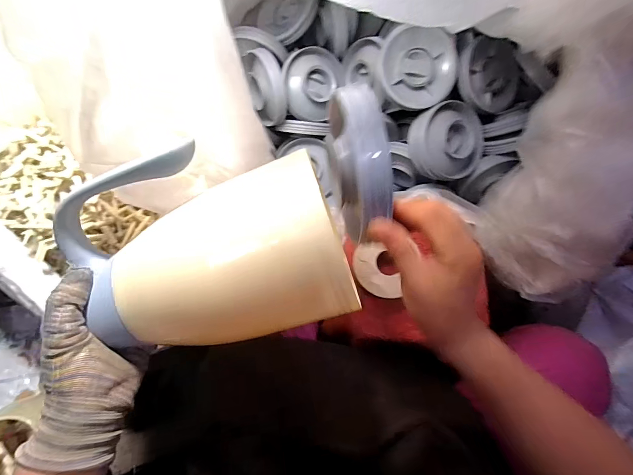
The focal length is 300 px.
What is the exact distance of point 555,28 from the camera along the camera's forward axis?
299mm

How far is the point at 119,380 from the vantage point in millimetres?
246

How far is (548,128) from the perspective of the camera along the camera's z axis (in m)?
0.357

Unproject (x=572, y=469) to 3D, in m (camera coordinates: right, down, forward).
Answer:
(0.218, 0.198, 0.258)

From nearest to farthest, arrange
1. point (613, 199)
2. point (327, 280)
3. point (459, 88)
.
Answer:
1. point (327, 280)
2. point (613, 199)
3. point (459, 88)

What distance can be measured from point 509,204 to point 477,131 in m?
0.170

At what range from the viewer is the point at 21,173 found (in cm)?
44.0

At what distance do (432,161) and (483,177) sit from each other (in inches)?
4.77

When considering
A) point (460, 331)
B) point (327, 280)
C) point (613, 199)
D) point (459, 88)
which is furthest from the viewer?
point (459, 88)

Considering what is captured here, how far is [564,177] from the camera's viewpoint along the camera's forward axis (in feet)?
1.160

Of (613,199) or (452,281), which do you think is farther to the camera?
(613,199)

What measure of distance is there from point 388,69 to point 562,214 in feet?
1.144

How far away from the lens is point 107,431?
24.0 cm

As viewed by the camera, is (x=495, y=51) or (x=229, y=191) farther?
(x=495, y=51)

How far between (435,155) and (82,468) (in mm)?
580

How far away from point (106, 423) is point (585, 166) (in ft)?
1.706

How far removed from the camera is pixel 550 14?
301 millimetres

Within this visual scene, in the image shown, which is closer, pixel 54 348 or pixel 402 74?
pixel 54 348

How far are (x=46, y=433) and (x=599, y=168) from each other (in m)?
0.547

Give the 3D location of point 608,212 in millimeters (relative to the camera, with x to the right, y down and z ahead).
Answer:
(321, -27, 332)

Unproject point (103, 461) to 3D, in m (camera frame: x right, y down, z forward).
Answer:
(-0.165, 0.174, 0.235)

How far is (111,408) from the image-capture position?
0.241 meters

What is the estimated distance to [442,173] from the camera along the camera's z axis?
53.4 centimetres
